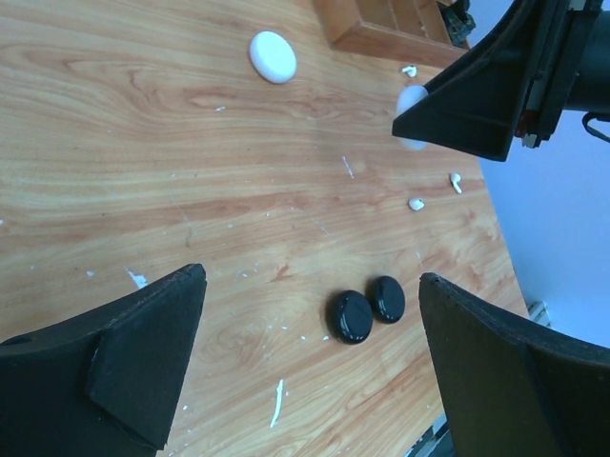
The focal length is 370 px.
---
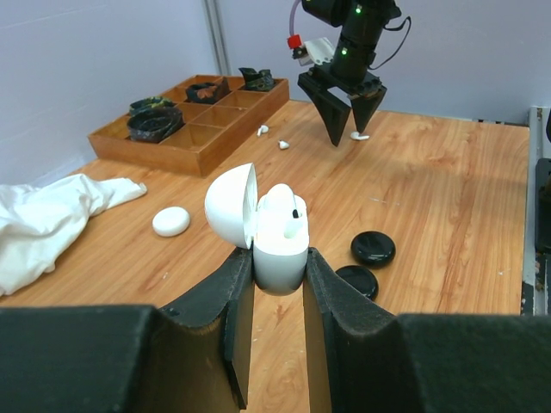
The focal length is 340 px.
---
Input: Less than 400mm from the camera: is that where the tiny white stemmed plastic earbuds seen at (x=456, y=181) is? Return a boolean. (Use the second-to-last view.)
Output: false
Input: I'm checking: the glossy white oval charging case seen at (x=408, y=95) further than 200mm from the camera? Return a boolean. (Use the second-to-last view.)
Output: true
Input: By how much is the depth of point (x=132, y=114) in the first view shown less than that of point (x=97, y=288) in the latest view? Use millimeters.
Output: 127
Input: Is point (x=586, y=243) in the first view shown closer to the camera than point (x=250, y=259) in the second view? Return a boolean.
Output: false
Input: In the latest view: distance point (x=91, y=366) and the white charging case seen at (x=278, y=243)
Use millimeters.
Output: 88
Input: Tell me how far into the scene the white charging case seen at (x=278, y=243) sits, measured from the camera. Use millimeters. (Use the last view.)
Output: 117
